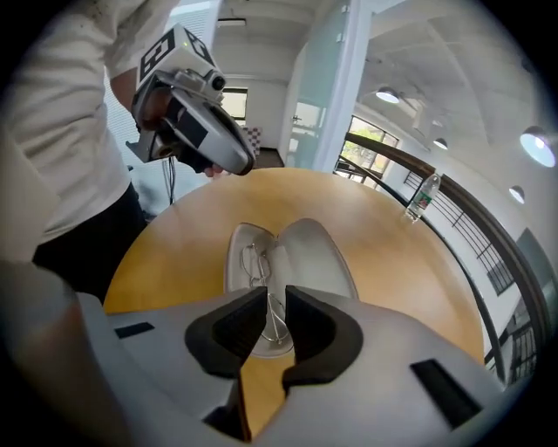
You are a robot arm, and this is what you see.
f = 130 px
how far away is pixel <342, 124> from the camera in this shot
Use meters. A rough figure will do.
0.80 meters.
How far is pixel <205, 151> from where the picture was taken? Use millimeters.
114 millimeters.
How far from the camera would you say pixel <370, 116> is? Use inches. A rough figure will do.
108 inches.
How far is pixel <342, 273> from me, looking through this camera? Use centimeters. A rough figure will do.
14 centimeters.
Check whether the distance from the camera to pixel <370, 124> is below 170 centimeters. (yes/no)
No.
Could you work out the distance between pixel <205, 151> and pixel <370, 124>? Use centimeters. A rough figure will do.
513 centimeters.
